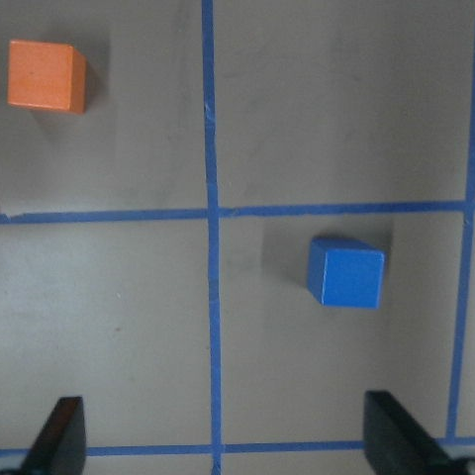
From the camera's viewpoint, is the gripper to the left of the blue block at pixel 346,267?
Answer: Yep
So the gripper's too close to the blue block at pixel 346,267 — which way should it move in the image, up or down?
Answer: Down
